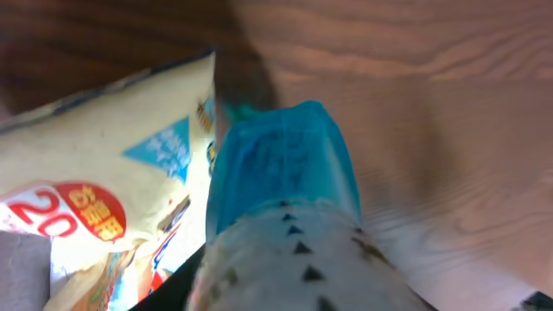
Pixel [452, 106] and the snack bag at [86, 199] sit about 344mm from each other.
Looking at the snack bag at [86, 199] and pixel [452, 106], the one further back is pixel [452, 106].
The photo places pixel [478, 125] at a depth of 346mm.
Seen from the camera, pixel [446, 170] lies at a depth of 335mm.
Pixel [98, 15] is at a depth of 146mm.
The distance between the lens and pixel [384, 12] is 236mm.
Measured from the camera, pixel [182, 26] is 166mm away.
